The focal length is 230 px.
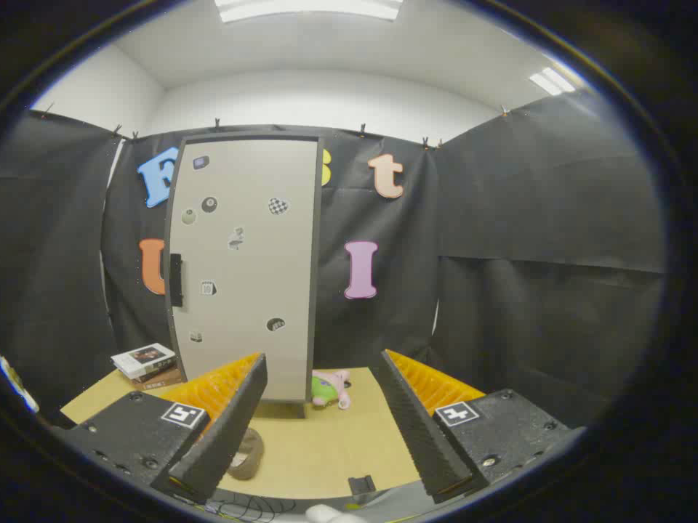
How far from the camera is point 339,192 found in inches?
40.51

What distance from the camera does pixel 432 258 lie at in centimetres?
110.8

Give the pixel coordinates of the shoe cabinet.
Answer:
(243, 269)

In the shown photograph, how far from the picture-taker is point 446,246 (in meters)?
1.03

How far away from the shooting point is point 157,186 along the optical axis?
0.89 m

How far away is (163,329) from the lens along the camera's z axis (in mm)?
897

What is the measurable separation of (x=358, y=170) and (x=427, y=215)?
416 millimetres

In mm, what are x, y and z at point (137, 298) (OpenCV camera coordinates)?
(-1121, 229, 857)

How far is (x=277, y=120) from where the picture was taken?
1001mm

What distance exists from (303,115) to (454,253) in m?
1.13

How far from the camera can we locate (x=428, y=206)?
1.10 metres

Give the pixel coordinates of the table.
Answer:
[317, 443]

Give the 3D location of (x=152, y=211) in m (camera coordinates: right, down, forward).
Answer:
(-1.036, -0.319, 0.895)

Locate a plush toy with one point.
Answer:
(330, 388)

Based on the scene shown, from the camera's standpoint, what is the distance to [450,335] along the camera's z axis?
0.95 m

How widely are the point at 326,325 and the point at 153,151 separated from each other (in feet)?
4.92

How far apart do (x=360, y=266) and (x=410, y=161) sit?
689mm
